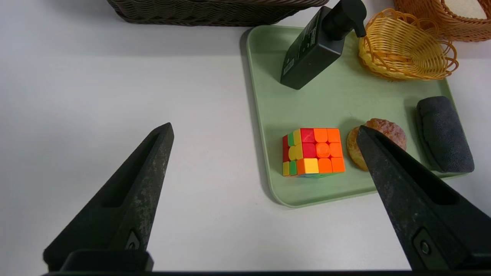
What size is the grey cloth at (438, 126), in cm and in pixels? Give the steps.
Real size ≈ 12.2 cm
Edges: (428, 97), (454, 172)
Size in pixels = √((454 - 428)² + (172 - 97)²) = 79 px
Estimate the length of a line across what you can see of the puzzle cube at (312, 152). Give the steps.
Real size ≈ 7.3 cm
Edges: (283, 153), (342, 152)
Size in pixels = √((342 - 283)² + (153 - 152)²) = 59 px
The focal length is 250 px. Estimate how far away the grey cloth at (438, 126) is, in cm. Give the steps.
Depth = focal length × real size / size in pixels = 250 × 12.2 / 79 = 38.6 cm
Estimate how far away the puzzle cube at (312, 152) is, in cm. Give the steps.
Depth = focal length × real size / size in pixels = 250 × 7.3 / 59 = 30.9 cm
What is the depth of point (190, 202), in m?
0.297
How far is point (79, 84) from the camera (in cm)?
29.5
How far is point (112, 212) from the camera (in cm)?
7.0
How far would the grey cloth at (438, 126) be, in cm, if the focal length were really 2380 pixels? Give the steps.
Depth = focal length × real size / size in pixels = 2380 × 12.2 / 79 = 367.5 cm
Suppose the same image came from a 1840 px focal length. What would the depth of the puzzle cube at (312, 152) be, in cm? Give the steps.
Depth = focal length × real size / size in pixels = 1840 × 7.3 / 59 = 227.7 cm
